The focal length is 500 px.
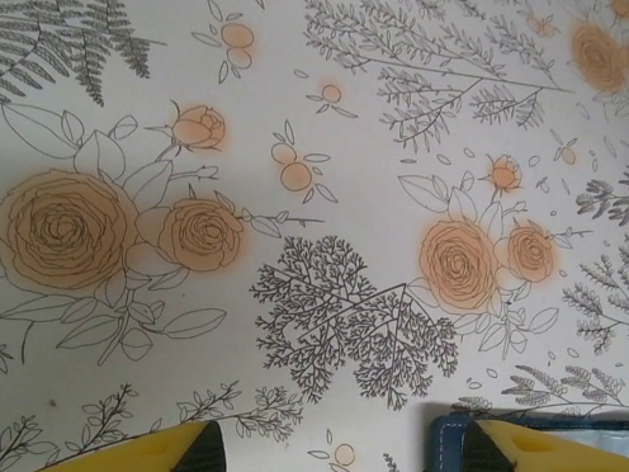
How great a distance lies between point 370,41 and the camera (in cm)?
22.4

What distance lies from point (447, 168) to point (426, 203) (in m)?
0.022

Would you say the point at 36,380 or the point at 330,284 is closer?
the point at 36,380

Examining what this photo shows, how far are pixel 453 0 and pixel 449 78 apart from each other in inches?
1.87

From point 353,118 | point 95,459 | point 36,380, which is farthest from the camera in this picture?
point 353,118

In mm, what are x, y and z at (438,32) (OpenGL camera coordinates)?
(60, 98, -242)

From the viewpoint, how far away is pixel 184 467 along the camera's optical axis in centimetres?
7.2

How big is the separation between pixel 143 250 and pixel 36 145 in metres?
0.047

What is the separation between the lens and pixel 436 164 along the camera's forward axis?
21.8 centimetres

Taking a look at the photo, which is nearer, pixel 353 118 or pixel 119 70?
pixel 119 70

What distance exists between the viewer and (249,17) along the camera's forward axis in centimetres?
20.4

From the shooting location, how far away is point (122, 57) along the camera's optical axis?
0.180 m

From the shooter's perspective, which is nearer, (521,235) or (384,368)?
(384,368)

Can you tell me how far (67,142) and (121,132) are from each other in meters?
0.017

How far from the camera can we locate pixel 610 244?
244 mm

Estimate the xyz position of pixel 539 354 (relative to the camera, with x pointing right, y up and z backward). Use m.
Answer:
(0.098, -0.052, -0.208)

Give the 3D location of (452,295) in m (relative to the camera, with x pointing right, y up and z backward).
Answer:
(0.057, -0.024, -0.201)

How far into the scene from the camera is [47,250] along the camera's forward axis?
15.3 cm

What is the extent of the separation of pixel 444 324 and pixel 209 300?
93 millimetres

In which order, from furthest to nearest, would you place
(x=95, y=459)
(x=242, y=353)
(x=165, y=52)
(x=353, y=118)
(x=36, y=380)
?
(x=353, y=118), (x=165, y=52), (x=242, y=353), (x=36, y=380), (x=95, y=459)

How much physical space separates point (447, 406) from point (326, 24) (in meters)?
0.166

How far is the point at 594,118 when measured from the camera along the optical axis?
26.8 cm

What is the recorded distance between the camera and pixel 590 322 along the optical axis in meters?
0.224
